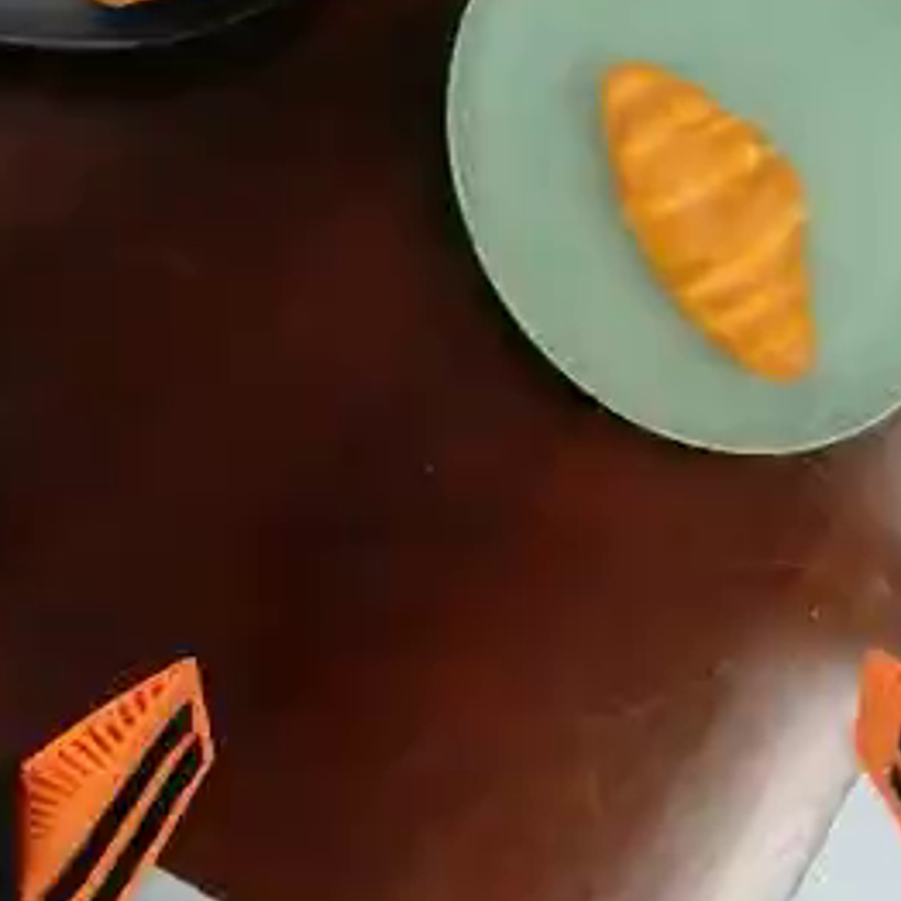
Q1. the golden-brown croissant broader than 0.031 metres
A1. Yes.

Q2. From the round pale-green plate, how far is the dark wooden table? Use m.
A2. 0.145

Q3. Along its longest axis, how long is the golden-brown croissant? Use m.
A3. 0.110

